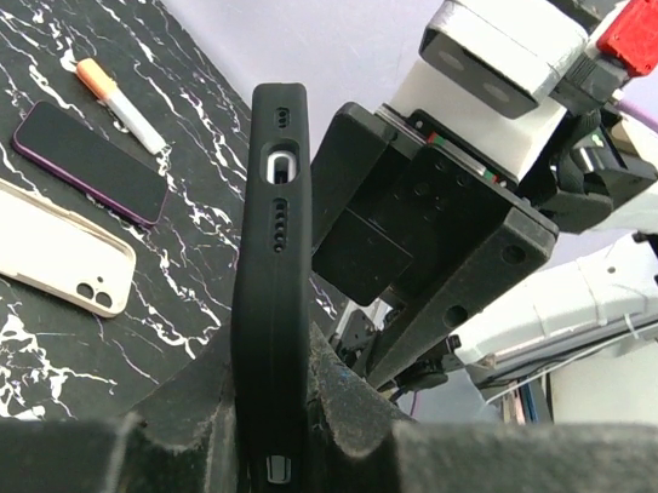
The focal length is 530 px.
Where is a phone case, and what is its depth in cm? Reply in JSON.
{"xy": [3, 229], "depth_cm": 40.3}
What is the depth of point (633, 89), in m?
0.61
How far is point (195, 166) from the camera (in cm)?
61.1
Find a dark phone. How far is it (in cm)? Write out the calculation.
Location: (57, 142)
Endpoints: (23, 120), (163, 205)
Span in the image = sqrt((163 - 23)**2 + (205 - 120)**2) = 164 px
Real span ~ 14.5 cm
Distance = focal length * real span / span in the image = 530 * 14.5 / 164 = 46.9 cm
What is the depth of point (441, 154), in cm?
19.2
